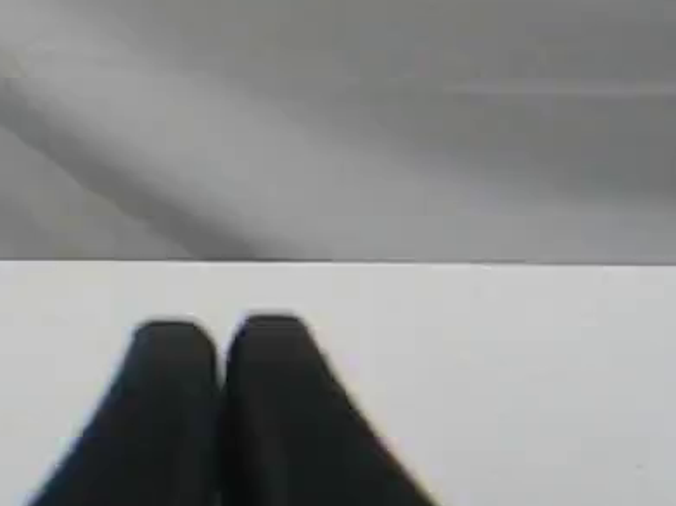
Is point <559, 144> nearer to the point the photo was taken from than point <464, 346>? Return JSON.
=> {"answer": false}
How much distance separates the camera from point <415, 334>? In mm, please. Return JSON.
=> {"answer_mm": 690}
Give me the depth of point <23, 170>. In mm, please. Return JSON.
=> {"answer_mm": 1189}
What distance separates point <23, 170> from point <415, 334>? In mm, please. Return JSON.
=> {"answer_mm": 579}
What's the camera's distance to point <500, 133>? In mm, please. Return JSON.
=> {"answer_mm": 1227}
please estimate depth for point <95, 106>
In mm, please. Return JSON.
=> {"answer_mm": 1167}
